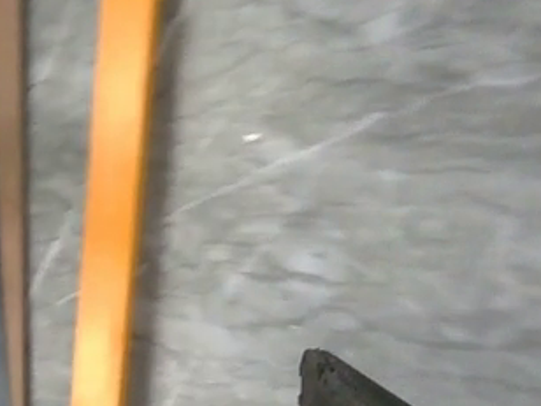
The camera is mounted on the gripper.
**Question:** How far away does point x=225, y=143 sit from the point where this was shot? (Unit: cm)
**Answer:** Approximately 29.4cm

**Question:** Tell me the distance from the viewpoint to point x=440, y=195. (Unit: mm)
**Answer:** Approximately 280mm

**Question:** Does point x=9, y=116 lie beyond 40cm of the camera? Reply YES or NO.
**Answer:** NO

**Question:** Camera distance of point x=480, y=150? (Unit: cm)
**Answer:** Approximately 27.6cm

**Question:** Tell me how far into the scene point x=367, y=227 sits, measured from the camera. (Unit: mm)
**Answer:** Approximately 285mm

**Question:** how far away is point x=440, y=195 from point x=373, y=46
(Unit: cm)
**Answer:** Approximately 5.7cm

